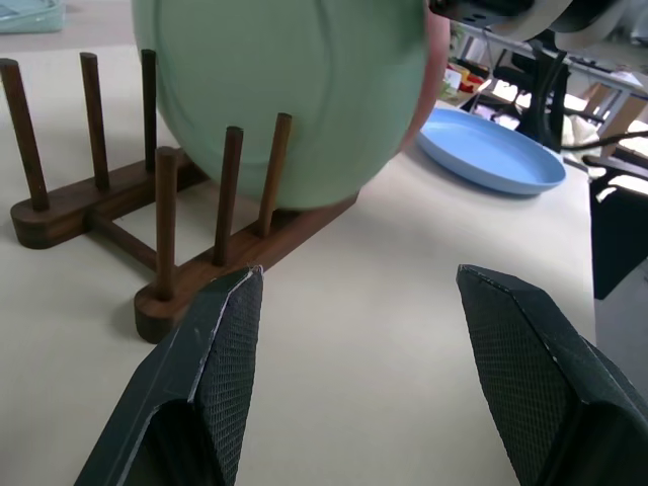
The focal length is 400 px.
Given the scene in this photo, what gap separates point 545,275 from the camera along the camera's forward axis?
0.334 meters

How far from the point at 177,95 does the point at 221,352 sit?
0.731 feet

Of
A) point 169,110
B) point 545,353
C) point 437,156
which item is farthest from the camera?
point 437,156

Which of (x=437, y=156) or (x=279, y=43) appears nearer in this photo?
(x=279, y=43)

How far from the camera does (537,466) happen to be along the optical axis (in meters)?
0.066

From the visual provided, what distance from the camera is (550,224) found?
0.417m

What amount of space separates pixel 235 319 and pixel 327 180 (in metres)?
0.164

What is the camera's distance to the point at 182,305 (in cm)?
19.3

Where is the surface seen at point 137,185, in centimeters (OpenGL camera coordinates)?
(-12.3, 3.9, -26.1)

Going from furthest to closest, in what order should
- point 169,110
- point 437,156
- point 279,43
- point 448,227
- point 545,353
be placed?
point 437,156 > point 448,227 > point 169,110 > point 279,43 > point 545,353

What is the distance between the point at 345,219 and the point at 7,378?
22.9cm

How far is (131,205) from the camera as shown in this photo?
0.849 feet

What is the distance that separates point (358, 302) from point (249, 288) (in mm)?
164

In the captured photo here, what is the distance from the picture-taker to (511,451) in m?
0.076

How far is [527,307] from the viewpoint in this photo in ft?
0.240

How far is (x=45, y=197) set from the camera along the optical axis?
221 millimetres

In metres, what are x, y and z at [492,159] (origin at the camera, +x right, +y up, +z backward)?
(0.214, 0.109, -0.509)

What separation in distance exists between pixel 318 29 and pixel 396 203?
0.201 meters

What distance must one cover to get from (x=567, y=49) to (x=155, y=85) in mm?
235

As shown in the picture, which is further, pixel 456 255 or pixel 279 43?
pixel 456 255

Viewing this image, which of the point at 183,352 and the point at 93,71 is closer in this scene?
the point at 183,352

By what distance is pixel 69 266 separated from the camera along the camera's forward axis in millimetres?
215

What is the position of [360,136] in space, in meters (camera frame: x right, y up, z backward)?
(0.019, 0.057, -0.211)
